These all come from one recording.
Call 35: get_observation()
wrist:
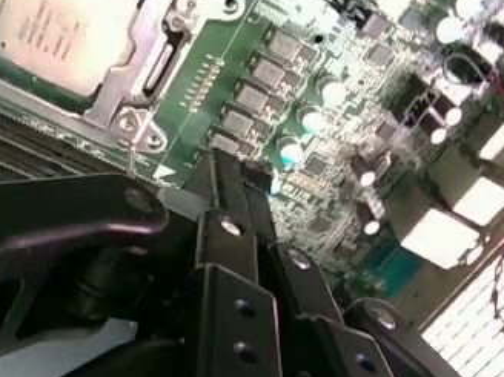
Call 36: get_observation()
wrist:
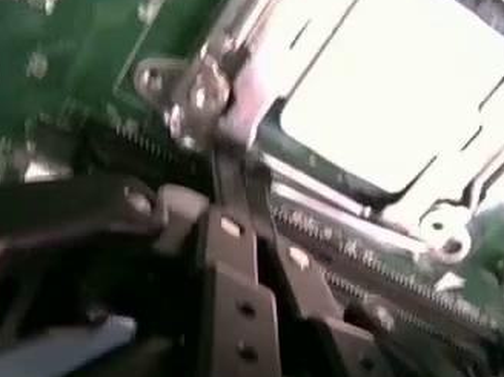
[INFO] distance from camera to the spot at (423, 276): 18.0 centimeters.
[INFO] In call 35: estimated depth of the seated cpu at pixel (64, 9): 19.2 centimeters.
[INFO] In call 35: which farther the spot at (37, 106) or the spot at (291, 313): The spot at (37, 106).
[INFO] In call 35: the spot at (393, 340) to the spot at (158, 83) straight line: 12.9 centimeters.
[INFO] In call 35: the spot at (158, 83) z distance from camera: 21.0 centimeters.
